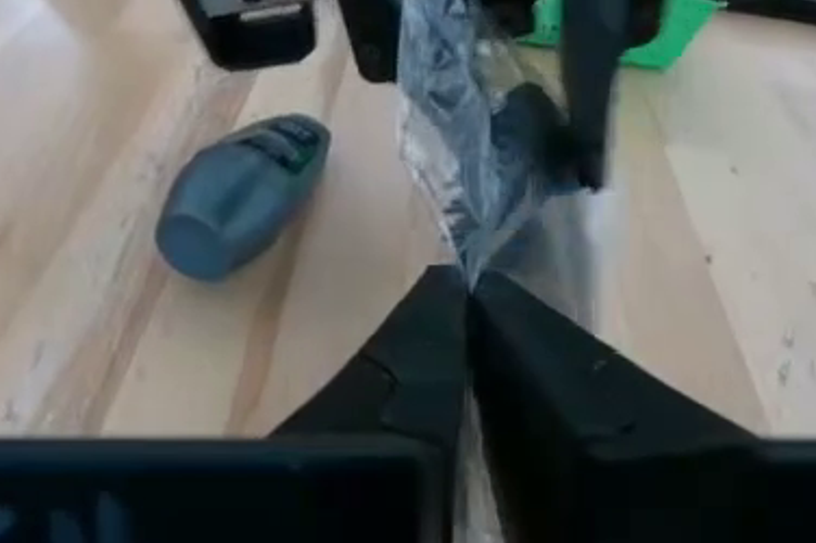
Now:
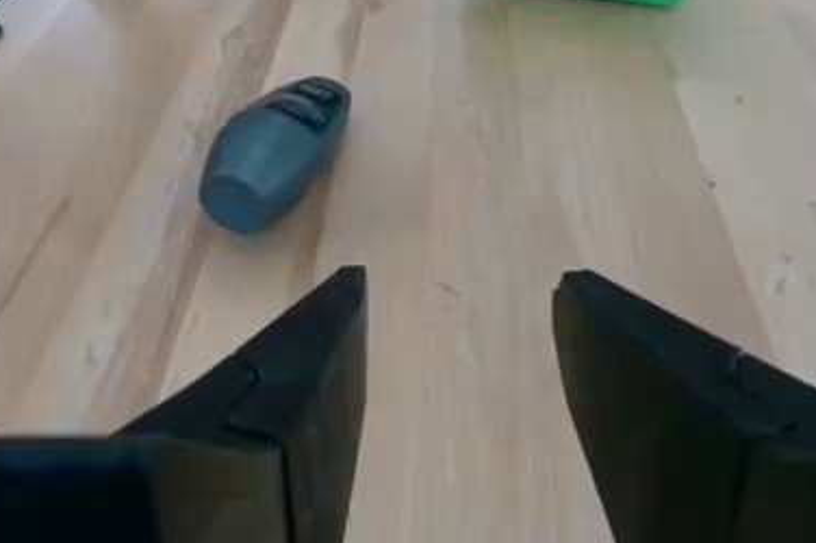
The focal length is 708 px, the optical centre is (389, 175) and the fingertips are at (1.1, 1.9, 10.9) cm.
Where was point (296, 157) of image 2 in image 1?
[267, 200]
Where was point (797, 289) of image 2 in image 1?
[799, 378]
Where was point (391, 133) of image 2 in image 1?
[371, 180]
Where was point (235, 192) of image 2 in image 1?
[196, 233]
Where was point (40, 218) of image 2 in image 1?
out of view
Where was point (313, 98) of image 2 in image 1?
[290, 137]
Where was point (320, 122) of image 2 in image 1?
[296, 163]
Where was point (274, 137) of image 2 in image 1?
[245, 177]
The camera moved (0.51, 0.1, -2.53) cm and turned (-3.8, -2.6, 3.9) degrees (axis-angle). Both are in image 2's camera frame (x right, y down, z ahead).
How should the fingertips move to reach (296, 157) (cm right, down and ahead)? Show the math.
In image 1: (267, 200)
Lens distortion: small
Corrected for the turn = (267, 200) rotated by (3.8, 2.6, -3.9) degrees = (300, 160)
Parallax in x = 300 - 296 = 4 px, too small to triangulate
Depth ~ 28.6 cm
Right of the camera = (x - centre x) * depth / focal length = (296 - 389) * 28.6 / 708 = -3.8 cm
Down from the camera = (y - centre y) * depth / focal length = (157 - 175) * 28.6 / 708 = -0.7 cm
Offset = (right, down, depth) - fingertips = (-3.8, -0.7, 28.6) - (1.1, 1.9, 10.9) = (-4.9, -2.6, 17.7) cm
Is that point where the fingertips would close? no
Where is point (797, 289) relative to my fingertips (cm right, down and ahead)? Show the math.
In image 1: (799, 378)
Lens distortion: small
Corrected for the turn = (799, 378) rotated by (3.8, 2.6, -3.9) degrees = (848, 303)
Parallax in x = 848 - 797 = 51 px
Pixels from centre = 848 - 389 = 459 px
Depth = (focal length * move right - pixels from centre * move ahead) / parallax = (708 * 0.51 - 459 * (-2.53)) / 51 = (361.08 - (-1161.27)) / 51 = 1522.35 / 51 = 29.8 cm
Right of the camera ~ 17.4 cm
Down from the camera ~ 4.9 cm
Offset = (right, down, depth) - fingertips = (17.4, 4.9, 29.8) - (1.1, 1.9, 10.9) = (16.3, 3.0, 18.9) cm
Is that point where the fingertips would close? no
